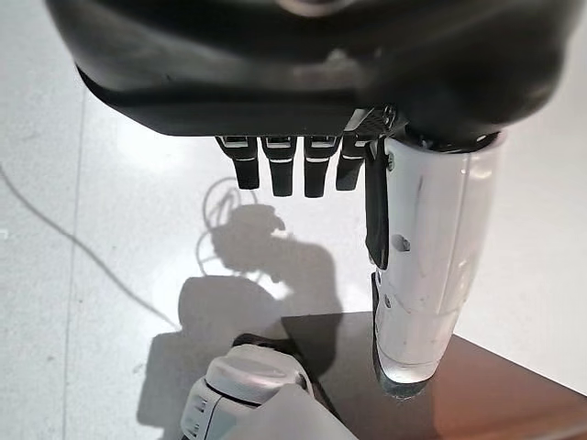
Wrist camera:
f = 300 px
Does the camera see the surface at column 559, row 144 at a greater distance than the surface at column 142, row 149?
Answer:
Yes
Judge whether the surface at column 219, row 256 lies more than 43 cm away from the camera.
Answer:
Yes
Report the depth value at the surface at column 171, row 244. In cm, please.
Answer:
From the lens, the surface at column 171, row 244 is about 54.9 cm away.
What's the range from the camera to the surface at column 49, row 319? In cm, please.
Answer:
From where the picture was taken, the surface at column 49, row 319 is about 48.9 cm away.
